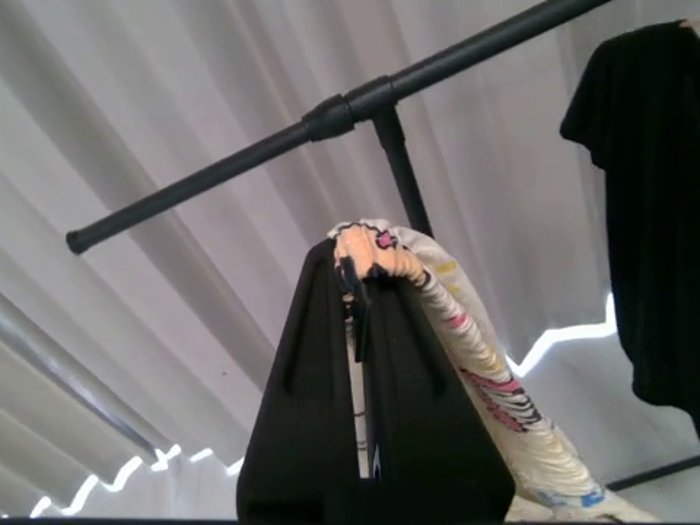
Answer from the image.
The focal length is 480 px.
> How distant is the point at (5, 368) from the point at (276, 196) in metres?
approx. 0.9 metres
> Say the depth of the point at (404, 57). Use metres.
approx. 0.9 metres
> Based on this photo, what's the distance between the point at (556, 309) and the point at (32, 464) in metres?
approx. 1.8 metres
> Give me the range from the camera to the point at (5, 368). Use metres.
approx. 1.2 metres
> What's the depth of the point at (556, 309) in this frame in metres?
approx. 1.4 metres
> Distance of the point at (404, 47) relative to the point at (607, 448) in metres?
approx. 1.1 metres
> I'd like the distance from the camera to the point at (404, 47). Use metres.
approx. 0.9 metres
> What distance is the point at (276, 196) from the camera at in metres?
approx. 1.0 metres
